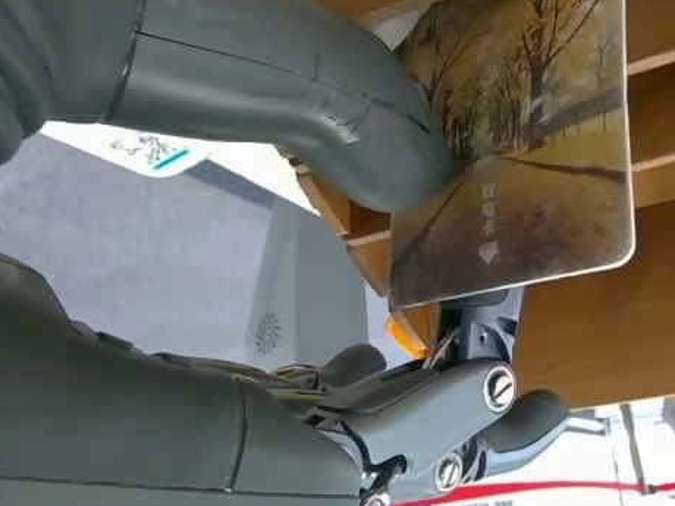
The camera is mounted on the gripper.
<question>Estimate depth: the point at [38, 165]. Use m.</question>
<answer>1.77 m</answer>
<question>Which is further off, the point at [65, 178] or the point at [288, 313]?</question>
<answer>the point at [65, 178]</answer>
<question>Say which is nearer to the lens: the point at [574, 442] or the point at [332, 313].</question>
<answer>the point at [332, 313]</answer>
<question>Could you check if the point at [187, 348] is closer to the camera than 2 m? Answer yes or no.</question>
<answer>no</answer>
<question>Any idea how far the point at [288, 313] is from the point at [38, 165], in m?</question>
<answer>0.85 m</answer>
